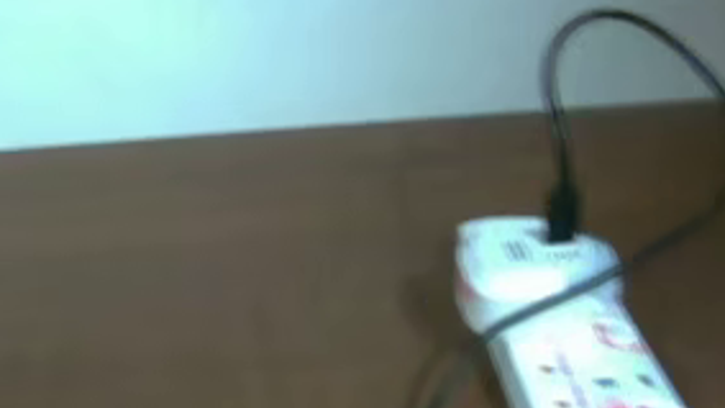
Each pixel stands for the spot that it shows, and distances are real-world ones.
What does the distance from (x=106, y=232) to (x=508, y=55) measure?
330 mm

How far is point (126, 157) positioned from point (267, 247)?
170 mm

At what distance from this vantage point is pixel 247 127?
655 mm

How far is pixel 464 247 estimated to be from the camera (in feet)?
1.38

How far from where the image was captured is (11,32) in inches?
23.06

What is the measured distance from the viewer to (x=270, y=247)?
51.5 centimetres

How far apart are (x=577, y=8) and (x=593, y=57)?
0.140ft

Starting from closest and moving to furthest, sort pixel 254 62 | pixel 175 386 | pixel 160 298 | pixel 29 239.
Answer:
1. pixel 175 386
2. pixel 160 298
3. pixel 29 239
4. pixel 254 62

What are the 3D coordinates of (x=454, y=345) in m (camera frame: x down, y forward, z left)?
(0.073, 0.441, -0.045)

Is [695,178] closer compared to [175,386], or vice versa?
[175,386]

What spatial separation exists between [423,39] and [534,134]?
4.25 inches

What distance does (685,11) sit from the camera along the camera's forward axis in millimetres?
663

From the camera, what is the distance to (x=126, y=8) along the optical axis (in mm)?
592

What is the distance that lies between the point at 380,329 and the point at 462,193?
0.15 meters

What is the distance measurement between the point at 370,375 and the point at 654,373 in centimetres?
12.7

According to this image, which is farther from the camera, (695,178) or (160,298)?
(695,178)

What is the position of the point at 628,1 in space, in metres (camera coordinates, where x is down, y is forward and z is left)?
(-0.147, 0.652, -0.189)

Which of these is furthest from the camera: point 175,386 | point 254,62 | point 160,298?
point 254,62

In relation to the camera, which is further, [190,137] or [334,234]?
[190,137]

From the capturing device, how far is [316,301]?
47.0 cm

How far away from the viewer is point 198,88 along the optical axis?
63.2 centimetres

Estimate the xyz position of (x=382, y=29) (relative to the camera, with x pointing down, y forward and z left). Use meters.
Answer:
(-0.129, 0.633, -0.012)

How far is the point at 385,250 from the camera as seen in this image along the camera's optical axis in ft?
1.69
